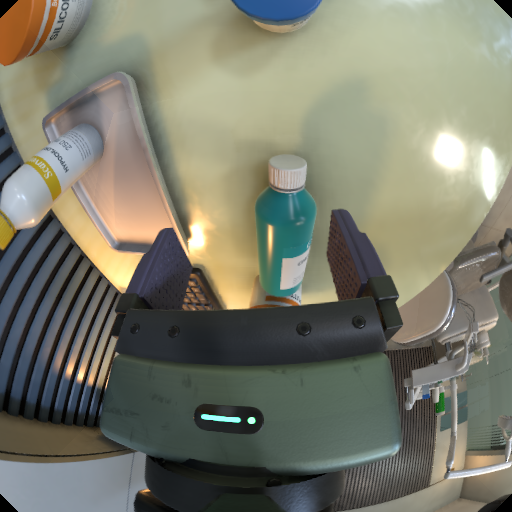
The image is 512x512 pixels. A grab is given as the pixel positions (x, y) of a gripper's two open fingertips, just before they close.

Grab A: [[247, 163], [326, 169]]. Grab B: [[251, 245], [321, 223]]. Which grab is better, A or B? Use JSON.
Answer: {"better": "B", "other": "off_balance"}

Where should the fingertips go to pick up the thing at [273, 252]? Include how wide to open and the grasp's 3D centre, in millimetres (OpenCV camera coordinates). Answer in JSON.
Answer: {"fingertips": [[249, 230], [319, 235]], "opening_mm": 72, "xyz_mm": [29, -24, 212]}

